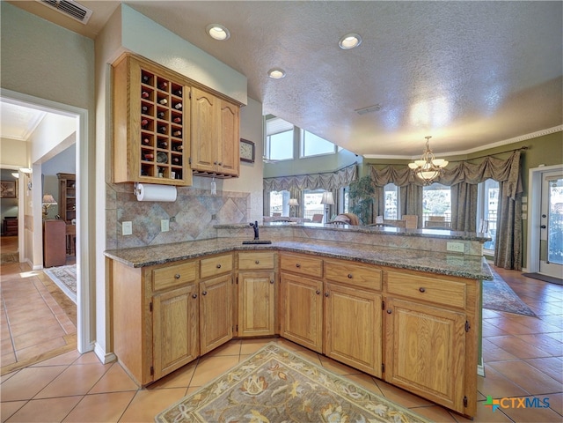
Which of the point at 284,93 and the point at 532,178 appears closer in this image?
the point at 284,93

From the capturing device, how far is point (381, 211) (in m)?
6.79

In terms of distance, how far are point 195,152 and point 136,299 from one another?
128 centimetres

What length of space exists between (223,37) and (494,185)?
21.5 feet

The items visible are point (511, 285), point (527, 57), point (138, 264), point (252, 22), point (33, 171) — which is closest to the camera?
point (138, 264)

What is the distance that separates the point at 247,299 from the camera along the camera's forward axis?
2291 mm

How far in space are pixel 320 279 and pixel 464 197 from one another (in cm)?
580

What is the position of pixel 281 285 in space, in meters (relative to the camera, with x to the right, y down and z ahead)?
(0.00, 0.69, 2.30)

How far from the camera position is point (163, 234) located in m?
2.32

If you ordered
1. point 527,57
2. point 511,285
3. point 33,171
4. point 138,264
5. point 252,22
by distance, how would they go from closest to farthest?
point 138,264 < point 252,22 < point 527,57 < point 511,285 < point 33,171

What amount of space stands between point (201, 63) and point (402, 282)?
2463 mm

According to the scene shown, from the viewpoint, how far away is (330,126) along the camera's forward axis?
4.41 metres

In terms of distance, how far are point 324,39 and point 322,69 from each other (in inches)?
18.4

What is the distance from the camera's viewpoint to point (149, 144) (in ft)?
6.61

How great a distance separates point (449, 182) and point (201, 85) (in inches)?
253

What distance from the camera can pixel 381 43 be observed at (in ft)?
6.91

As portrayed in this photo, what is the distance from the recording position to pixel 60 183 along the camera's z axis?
6.16 meters

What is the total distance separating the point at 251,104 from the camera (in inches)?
126

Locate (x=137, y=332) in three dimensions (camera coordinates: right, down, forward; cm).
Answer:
(-99, 83, 169)

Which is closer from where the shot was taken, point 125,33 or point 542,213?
point 125,33

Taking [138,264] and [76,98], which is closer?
[138,264]

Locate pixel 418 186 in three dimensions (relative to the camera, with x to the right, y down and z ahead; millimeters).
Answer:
(3671, -673, 6590)

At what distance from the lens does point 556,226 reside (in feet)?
14.9
